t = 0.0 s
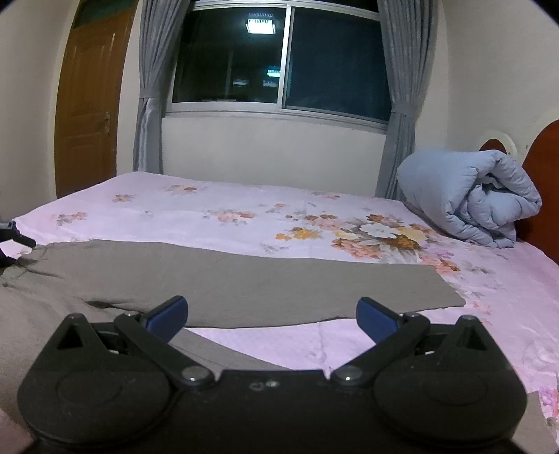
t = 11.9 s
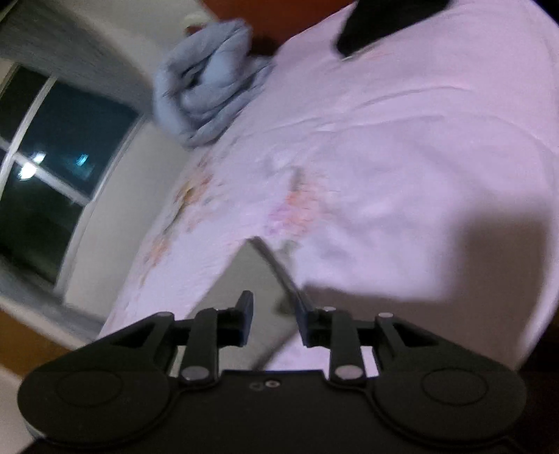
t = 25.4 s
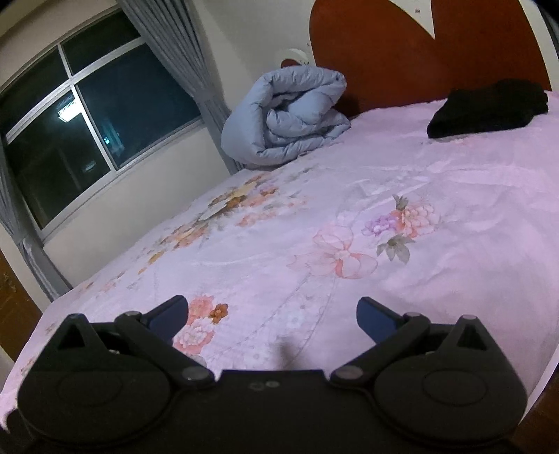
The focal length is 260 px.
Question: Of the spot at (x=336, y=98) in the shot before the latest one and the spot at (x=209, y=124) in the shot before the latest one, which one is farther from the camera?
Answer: The spot at (x=209, y=124) in the shot before the latest one.

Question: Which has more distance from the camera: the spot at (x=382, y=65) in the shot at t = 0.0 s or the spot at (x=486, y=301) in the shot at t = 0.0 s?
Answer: The spot at (x=382, y=65) in the shot at t = 0.0 s.

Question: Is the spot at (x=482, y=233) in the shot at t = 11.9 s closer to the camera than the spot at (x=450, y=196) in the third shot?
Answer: Yes.

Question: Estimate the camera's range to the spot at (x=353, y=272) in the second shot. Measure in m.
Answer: 0.18 metres.

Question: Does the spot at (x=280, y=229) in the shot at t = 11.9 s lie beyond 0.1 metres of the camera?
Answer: Yes.

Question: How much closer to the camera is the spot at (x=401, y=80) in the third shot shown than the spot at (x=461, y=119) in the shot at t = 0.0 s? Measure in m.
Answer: 0.56 metres.

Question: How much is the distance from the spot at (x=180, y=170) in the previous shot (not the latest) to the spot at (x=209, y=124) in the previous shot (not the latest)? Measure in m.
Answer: 1.05 metres.

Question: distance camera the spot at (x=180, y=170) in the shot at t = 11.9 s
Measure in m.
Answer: 1.74 metres.

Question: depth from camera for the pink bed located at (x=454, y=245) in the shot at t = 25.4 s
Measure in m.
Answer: 0.21 metres.

